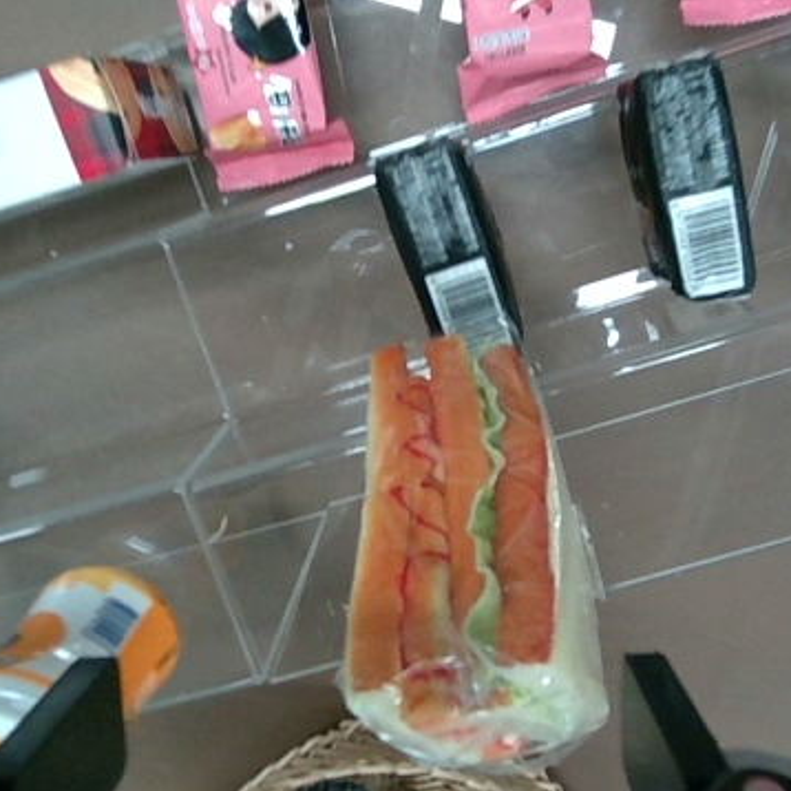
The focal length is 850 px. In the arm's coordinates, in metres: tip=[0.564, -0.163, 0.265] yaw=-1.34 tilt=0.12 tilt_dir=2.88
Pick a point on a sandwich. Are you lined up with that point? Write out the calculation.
Sandwich: pixel (460, 535)
Going straight down, the gripper lands at: (402, 560)
Gap right in the picture ≈ 0.013 m
Gap up in the picture ≈ 0.004 m
Picture right, in the arm's axes = (cos(yaw), sin(yaw)) = (cos(-1.34), sin(-1.34)) = (0.229, -0.973)
Picture up, in the arm's axes = (-sin(yaw), cos(yaw)) = (0.973, 0.229)
Move = gap right × picture right + gap up × picture up = 0.013 × (0.229, -0.973) + 0.004 × (0.973, 0.229) = (0.007, -0.012) m
New position = tip + move = (0.564, -0.163) + (0.007, -0.012) = (0.571, -0.175) m
Distance to move = √(0.007² + (-0.012)²) = 0.014 m
Lined up (within 0.02 m)? 0.014 < 0.02, so yes
